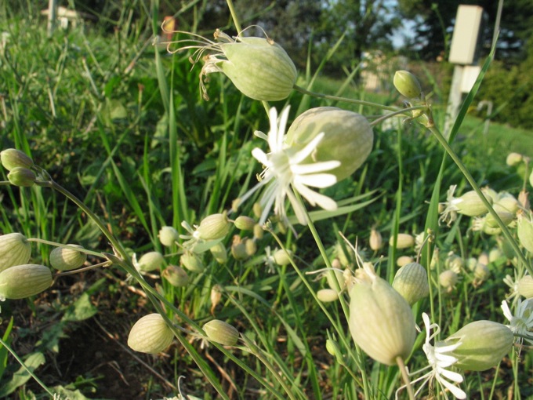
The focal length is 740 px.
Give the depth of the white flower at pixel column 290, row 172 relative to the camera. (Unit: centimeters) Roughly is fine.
12 centimeters.
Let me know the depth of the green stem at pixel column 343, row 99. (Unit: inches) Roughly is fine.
5 inches.
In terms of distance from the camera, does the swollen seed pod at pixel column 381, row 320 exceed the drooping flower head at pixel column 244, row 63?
No.
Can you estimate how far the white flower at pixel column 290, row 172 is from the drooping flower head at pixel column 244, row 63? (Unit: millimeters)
28 millimeters.
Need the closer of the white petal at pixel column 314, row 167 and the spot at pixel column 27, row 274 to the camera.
The white petal at pixel column 314, row 167.
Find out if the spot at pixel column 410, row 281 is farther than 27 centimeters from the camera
No.
